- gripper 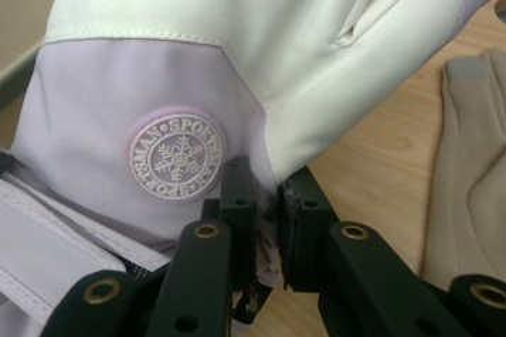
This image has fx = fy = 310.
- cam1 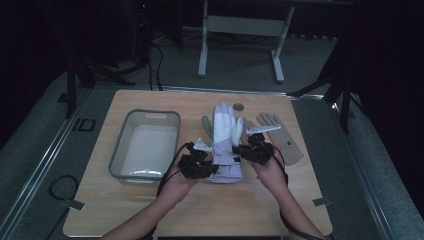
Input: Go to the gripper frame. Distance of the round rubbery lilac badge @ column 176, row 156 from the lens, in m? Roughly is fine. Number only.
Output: 0.09
